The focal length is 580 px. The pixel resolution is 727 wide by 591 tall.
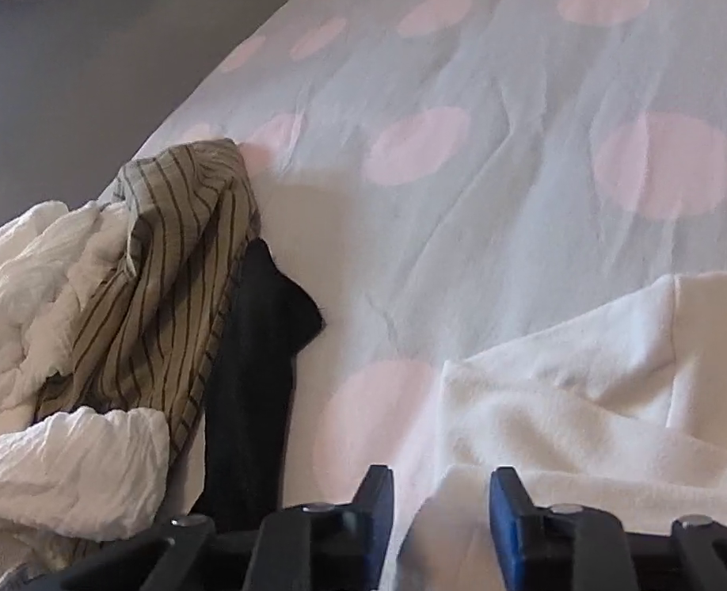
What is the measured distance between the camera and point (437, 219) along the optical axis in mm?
301

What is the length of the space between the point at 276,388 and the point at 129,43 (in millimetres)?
1364

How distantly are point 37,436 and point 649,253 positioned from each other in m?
0.299

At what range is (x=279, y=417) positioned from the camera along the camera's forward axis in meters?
0.263

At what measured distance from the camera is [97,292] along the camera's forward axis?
0.344 metres

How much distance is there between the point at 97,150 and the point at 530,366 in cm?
138.5

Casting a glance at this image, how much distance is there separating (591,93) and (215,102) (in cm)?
42.3

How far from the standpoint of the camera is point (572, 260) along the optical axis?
0.244 meters

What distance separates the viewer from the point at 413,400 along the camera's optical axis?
0.243 meters

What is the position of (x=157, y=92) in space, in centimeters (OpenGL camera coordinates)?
(-54.2, 52.5, -140.5)

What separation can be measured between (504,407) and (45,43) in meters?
1.402

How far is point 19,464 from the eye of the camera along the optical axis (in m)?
0.250

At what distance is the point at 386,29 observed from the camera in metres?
0.497

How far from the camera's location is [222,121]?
0.550m

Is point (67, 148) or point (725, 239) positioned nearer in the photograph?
point (725, 239)

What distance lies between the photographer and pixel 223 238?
356 millimetres

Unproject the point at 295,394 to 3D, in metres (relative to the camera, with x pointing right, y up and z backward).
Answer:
(-0.032, -0.046, -0.277)

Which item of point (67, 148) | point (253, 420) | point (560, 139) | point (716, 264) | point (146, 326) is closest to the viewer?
point (716, 264)

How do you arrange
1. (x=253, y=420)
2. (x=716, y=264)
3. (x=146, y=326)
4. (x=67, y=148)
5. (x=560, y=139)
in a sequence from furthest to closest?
(x=67, y=148)
(x=146, y=326)
(x=560, y=139)
(x=253, y=420)
(x=716, y=264)

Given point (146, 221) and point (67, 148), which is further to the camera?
point (67, 148)

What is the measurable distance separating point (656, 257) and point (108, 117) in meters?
1.410

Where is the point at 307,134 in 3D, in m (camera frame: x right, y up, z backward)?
(-0.044, 0.121, -0.433)

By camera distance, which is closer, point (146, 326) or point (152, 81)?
point (146, 326)
